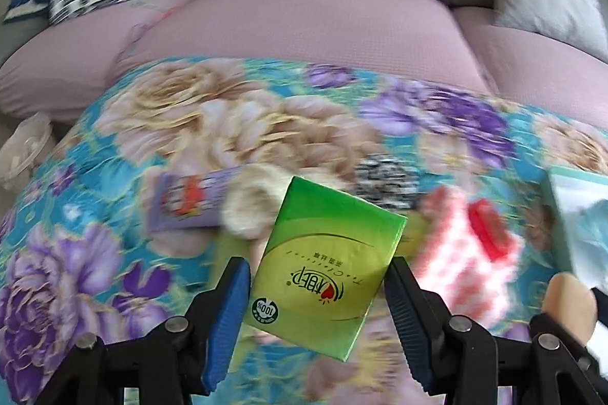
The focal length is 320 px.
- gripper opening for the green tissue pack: 4.6 centimeters.
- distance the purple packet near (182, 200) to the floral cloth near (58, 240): 16.0 centimeters.
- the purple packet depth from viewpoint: 26.3 centimeters.
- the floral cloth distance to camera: 24.8 centimeters.
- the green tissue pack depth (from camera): 11.4 centimeters.
